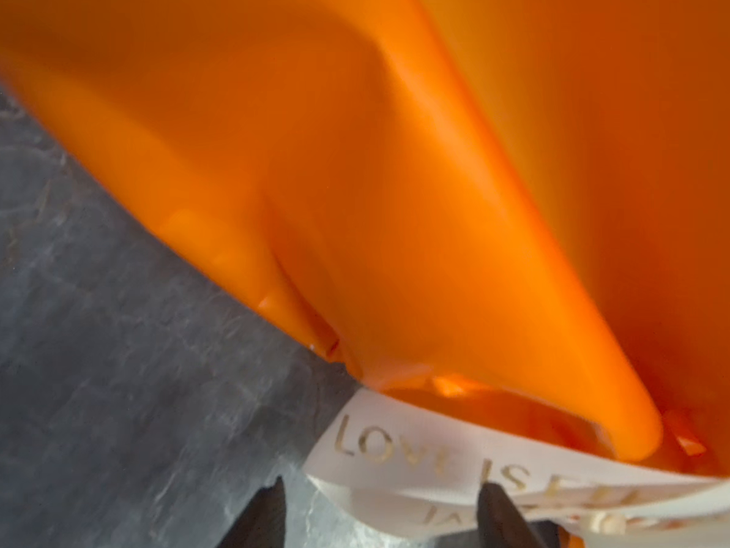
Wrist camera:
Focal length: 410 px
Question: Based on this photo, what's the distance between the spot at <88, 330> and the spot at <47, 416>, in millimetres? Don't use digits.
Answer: twenty-three millimetres

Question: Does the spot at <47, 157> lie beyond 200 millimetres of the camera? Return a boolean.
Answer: false

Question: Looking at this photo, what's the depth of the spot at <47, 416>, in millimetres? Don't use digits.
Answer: one hundred eleven millimetres

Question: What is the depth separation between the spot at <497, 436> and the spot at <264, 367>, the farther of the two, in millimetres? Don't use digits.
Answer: twenty-nine millimetres

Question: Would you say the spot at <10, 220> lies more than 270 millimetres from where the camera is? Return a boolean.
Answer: false

